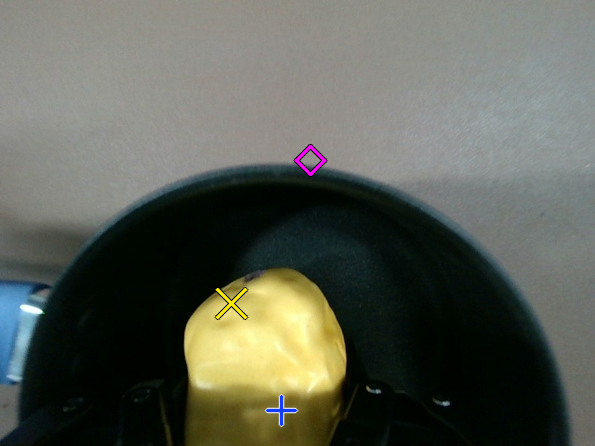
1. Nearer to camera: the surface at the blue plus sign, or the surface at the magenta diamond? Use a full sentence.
In the depth comparison of the surface at the blue plus sign and the surface at the magenta diamond, the closer one is the surface at the blue plus sign.
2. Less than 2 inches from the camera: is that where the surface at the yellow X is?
no
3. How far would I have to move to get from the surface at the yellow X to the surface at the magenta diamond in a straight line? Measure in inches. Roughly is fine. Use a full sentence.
As the crow flies, the surface at the yellow X to the surface at the magenta diamond is 3 inches.
